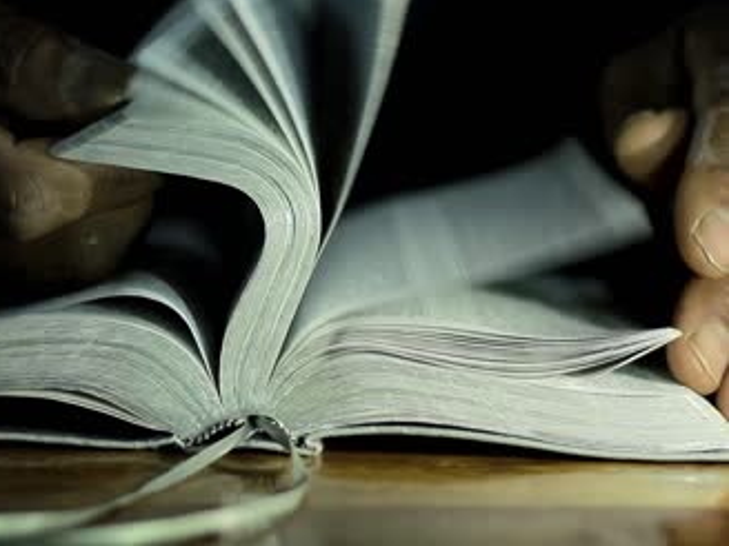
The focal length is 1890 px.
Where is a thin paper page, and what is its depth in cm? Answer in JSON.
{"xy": [472, 234], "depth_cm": 61.0}
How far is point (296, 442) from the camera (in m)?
0.536
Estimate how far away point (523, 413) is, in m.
0.533
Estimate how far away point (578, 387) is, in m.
0.548
